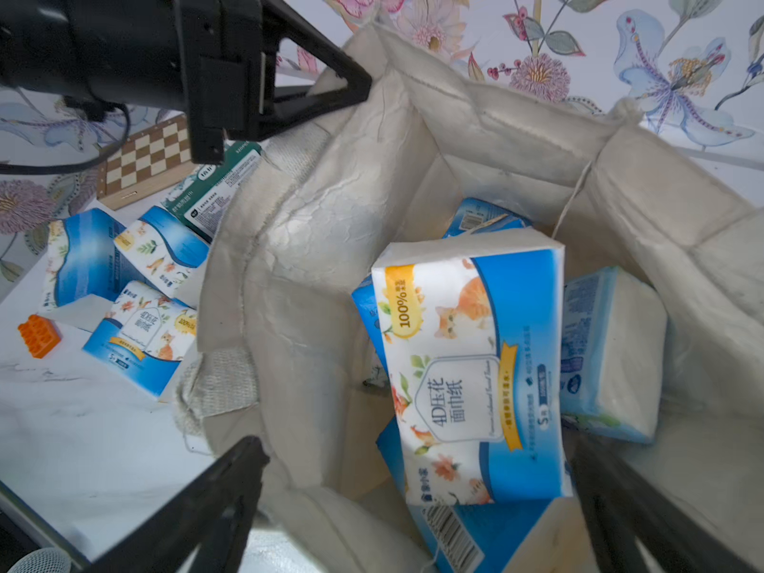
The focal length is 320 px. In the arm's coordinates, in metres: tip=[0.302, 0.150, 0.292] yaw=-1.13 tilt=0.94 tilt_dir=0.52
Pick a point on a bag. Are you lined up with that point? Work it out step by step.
Bag: pixel (740, 349)
Spot straight below the gripper: (436, 455)
Gap right in the picture: about 0.152 m
Gap up in the picture: about 0.043 m
Picture right, in the arm's axes = (cos(yaw), sin(yaw)) = (cos(-1.13), sin(-1.13)) = (0.427, -0.904)
Picture up, in the arm's axes = (-sin(yaw), cos(yaw)) = (0.904, 0.427)
Move = gap right * picture right + gap up * picture up = 0.152 * (0.427, -0.904) + 0.043 * (0.904, 0.427) = (0.104, -0.119) m
New position = tip + move = (0.302, 0.150) + (0.104, -0.119) = (0.406, 0.031) m
Length of the move = sqrt(0.104^2 + (-0.119)^2) = 0.158 m
Lined up (within 0.02 m)? 0.158 >= 0.02, so no
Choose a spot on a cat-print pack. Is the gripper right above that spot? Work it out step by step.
Cat-print pack: pixel (470, 293)
Spot straight below the gripper: (436, 455)
Gap right in the picture: about 0.020 m
Gap up in the picture: about 0.062 m
Picture right, in the arm's axes = (cos(yaw), sin(yaw)) = (cos(-1.13), sin(-1.13)) = (0.427, -0.904)
Picture up, in the arm's axes = (-sin(yaw), cos(yaw)) = (0.904, 0.427)
Move = gap right * picture right + gap up * picture up = 0.020 * (0.427, -0.904) + 0.062 * (0.904, 0.427) = (0.065, 0.008) m
New position = tip + move = (0.302, 0.150) + (0.065, 0.008) = (0.367, 0.158) m
Length of the move = sqrt(0.065^2 + 0.008^2) = 0.065 m
Lined up (within 0.02 m)? 0.065 >= 0.02, so no
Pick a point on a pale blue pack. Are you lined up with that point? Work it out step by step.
Pale blue pack: pixel (480, 217)
Spot straight below the gripper: (436, 455)
Gap right in the picture: about 0.040 m
Gap up in the picture: about 0.174 m
Picture right, in the arm's axes = (cos(yaw), sin(yaw)) = (cos(-1.13), sin(-1.13)) = (0.427, -0.904)
Picture up, in the arm's axes = (-sin(yaw), cos(yaw)) = (0.904, 0.427)
Move = gap right * picture right + gap up * picture up = 0.040 * (0.427, -0.904) + 0.174 * (0.904, 0.427) = (0.174, 0.038) m
New position = tip + move = (0.302, 0.150) + (0.174, 0.038) = (0.476, 0.188) m
Length of the move = sqrt(0.174^2 + 0.038^2) = 0.178 m
Lined up (within 0.02 m)? 0.178 >= 0.02, so no
